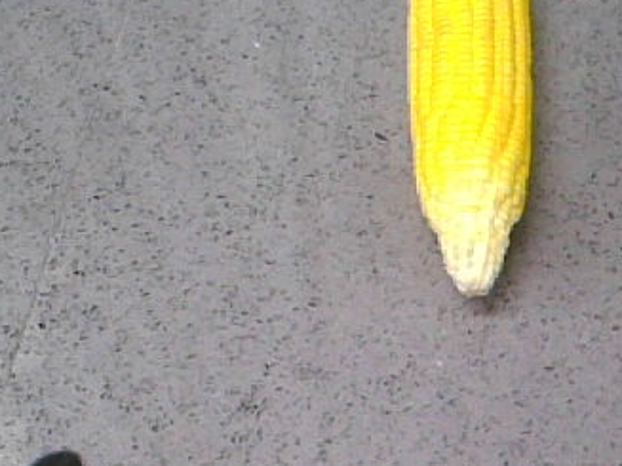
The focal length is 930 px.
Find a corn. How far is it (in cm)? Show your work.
Position in the image: (474, 86)
Edge pixels: (409, 112), (533, 112)
Size in the image = 533 - 409 = 124 px
Real size ≈ 4.6 cm
Distance = focal length * real size / size in the image = 930 * 4.6 / 124 = 34.5 cm
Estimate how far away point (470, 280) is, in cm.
31.8
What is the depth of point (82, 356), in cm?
32.8
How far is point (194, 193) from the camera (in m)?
0.37
